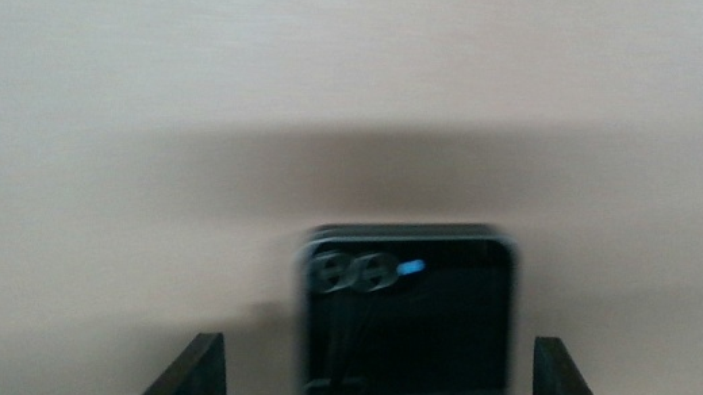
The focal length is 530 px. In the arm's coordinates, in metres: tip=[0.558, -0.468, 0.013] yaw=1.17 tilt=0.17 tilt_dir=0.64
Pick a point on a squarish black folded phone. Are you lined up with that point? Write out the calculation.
Squarish black folded phone: at (407, 342)
Spot straight below the gripper: (380, 347)
Gap right in the picture ≈ 0.008 m
Gap up in the picture ≈ 0.001 m
Picture right, in the arm's axes = (cos(yaw), sin(yaw)) = (cos(1.17), sin(1.17)) = (0.390, 0.921)
Picture up, in the arm's axes = (-sin(yaw), cos(yaw)) = (-0.921, 0.390)
Move = gap right × picture right + gap up × picture up = 0.008 × (0.390, 0.921) + 0.001 × (-0.921, 0.390) = (0.002, 0.008) m
Target = tip + move = (0.558, -0.468) + (0.002, 0.008) = (0.560, -0.460) m
Distance to move = √(0.002² + 0.008²) = 0.008 m
Lined up (within 0.02 m)? 0.008 < 0.02, so yes
